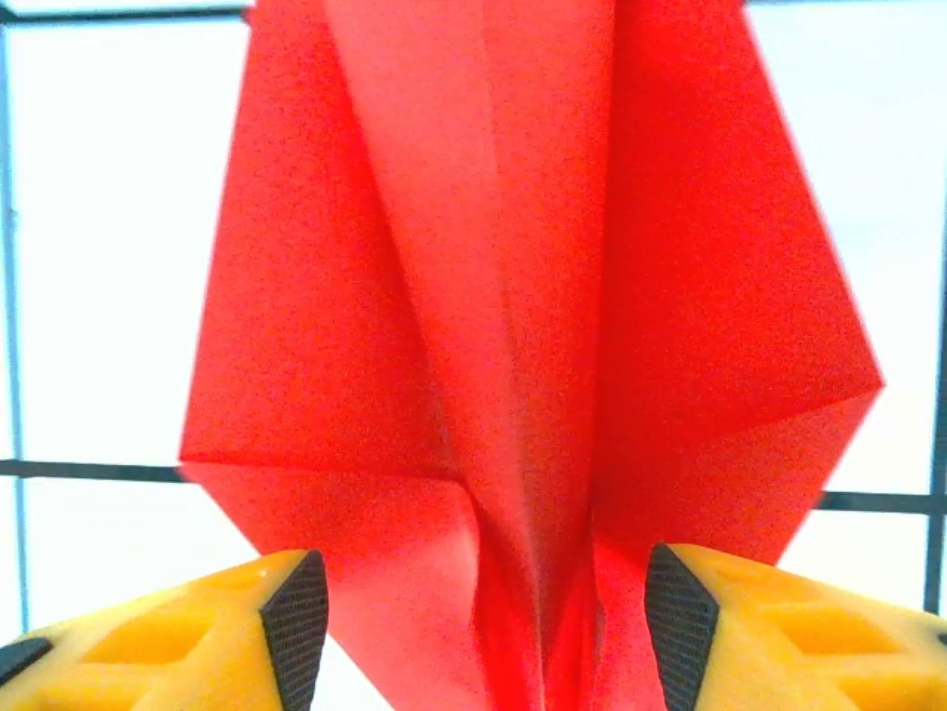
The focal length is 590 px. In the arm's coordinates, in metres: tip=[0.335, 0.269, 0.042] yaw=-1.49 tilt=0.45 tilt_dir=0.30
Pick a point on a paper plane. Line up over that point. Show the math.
Paper plane: pixel (503, 296)
Going straight down, the gripper lands at: (491, 555)
Error right in the image ≈ 0.004 m
Error up in the image ≈ 0.043 m
Image right, in the arm's axes = (cos(yaw), sin(yaw)) = (cos(-1.49), sin(-1.49)) = (0.081, -0.997)
Image up, in the arm's axes = (-sin(yaw), cos(yaw)) = (0.997, 0.081)
Move = error right · image right + error up · image up = 0.004 · (0.081, -0.997) + 0.043 · (0.997, 0.081) = (0.043, -0.001) m
Goal = tip + move = (0.335, 0.269) + (0.043, -0.001) = (0.378, 0.268) m
Length of the move = √(0.043² + (-0.001)²) = 0.043 m
Lined up already (within 0.02 m)? 0.043 ≥ 0.02, so no
